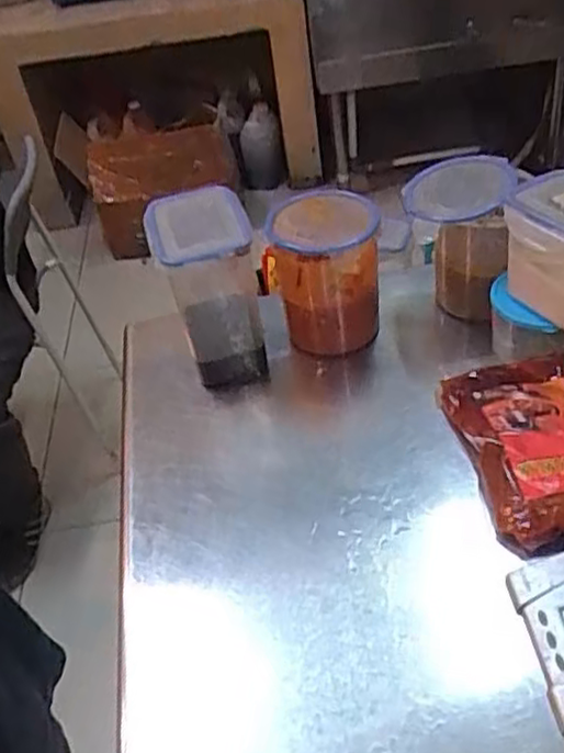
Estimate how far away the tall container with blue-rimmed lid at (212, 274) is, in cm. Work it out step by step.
Opposite edges: (188, 190), (242, 385)
Physical span ≈ 24.3 cm
Span in pixels = √((242 - 188)² + (385 - 190)²) = 202 px
Focal length ≈ 760 px
Distance = focal length × physical span / span in pixels = 760 × 24.3 / 202 = 91.4 cm
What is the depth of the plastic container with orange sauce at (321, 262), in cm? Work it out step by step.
Opposite edges: (326, 187), (326, 358)
Physical span ≈ 20.8 cm
Span in pixels = 358 - 187 = 171 px
Distance = focal length × physical span / span in pixels = 760 × 20.8 / 171 = 92.4 cm
